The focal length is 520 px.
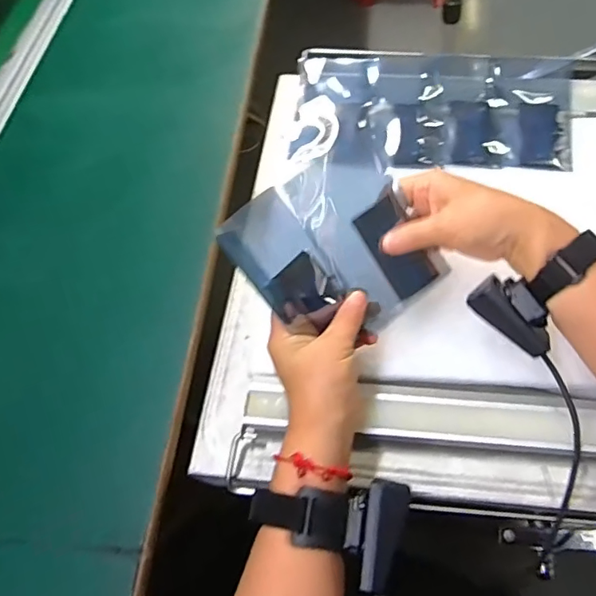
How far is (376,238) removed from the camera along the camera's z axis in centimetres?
43.6

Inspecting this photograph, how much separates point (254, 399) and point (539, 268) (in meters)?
0.26

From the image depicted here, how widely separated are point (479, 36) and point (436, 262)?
974 millimetres

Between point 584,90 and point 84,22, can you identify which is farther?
point 84,22

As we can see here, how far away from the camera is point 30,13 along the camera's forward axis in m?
0.77

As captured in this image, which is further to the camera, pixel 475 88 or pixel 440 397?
pixel 475 88

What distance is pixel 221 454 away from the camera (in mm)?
476

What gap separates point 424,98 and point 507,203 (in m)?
0.25

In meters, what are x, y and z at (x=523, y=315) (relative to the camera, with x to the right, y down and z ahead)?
(0.174, 0.013, 0.390)

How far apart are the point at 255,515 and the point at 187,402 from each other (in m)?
0.14

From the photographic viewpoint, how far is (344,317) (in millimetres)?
411

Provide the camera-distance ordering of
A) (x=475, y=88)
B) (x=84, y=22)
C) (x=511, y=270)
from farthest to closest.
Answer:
(x=84, y=22) → (x=475, y=88) → (x=511, y=270)

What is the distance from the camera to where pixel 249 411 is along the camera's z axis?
44.7cm

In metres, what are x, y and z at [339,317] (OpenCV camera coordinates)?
(0.035, 0.014, 0.414)

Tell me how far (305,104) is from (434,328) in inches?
12.07

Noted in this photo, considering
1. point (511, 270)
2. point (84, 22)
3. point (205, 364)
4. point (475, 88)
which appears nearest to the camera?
point (511, 270)

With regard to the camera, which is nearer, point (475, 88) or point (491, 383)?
point (491, 383)

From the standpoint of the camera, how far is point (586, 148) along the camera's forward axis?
52.9 cm

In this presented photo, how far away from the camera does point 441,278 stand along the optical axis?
1.480ft

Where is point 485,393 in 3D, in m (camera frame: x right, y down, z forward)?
(0.163, 0.081, 0.444)

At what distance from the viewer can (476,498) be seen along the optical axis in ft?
1.42

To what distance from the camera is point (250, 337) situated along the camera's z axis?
51.2 cm

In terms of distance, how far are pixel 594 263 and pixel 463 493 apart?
8.41 inches
